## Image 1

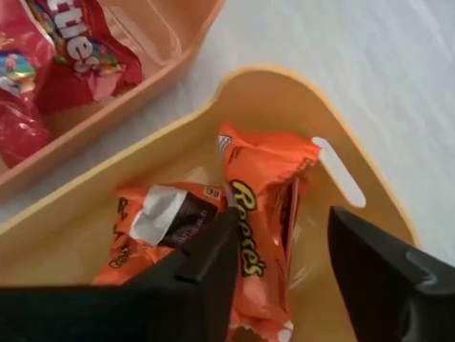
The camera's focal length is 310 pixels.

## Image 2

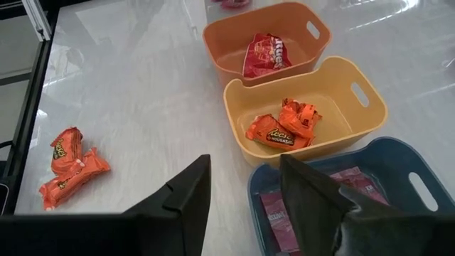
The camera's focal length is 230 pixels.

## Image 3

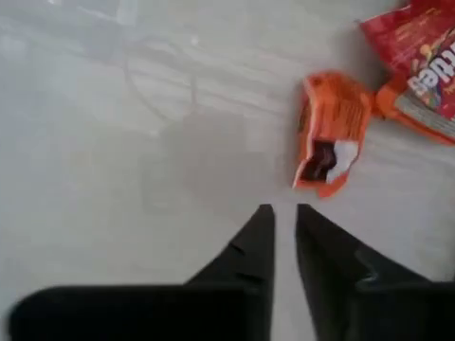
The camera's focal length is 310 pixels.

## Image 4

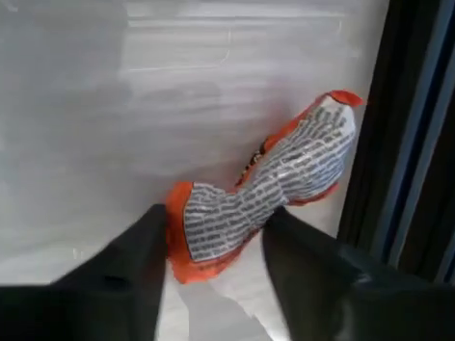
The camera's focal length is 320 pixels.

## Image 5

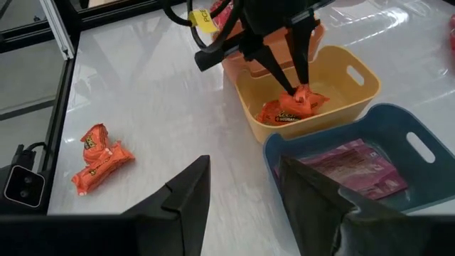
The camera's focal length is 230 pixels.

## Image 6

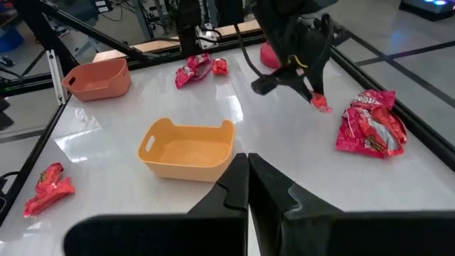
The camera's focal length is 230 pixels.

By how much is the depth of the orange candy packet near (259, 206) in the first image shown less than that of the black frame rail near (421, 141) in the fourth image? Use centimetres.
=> 2.5 centimeters
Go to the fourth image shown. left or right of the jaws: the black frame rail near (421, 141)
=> right
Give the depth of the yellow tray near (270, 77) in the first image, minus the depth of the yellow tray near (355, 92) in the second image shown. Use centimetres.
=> -15.4 centimeters
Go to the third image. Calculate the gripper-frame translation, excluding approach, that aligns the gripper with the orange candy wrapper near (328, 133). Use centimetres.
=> right: 2.6 centimeters, then up: 1.7 centimeters
